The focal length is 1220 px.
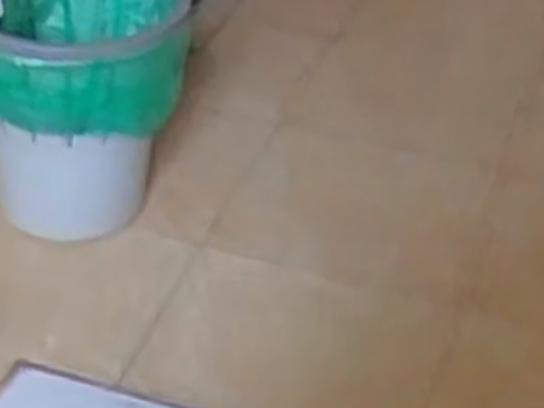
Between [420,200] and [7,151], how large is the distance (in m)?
0.53

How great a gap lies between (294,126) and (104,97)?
42.1 cm

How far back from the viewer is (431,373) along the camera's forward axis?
1345 millimetres

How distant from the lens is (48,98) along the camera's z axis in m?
1.21

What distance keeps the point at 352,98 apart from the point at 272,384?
50.4 cm

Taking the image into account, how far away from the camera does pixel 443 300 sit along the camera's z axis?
143.8 cm

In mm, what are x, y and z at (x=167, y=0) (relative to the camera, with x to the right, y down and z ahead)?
(-109, -209, 1267)

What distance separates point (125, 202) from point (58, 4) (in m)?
0.24

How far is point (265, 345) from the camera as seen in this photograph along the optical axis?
131.6cm

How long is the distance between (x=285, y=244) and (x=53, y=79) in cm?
36.8

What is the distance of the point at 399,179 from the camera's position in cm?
155.1

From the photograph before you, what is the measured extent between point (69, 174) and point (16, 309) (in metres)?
0.16

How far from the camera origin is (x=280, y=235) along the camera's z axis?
142.9cm

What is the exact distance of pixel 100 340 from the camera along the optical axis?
1253mm

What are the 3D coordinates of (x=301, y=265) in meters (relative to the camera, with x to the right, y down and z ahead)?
(0.032, 0.069, 1.402)

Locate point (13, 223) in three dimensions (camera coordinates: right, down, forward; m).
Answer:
(-0.294, 0.021, 1.369)

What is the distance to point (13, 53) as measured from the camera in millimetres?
1182

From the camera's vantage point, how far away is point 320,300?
1.38m
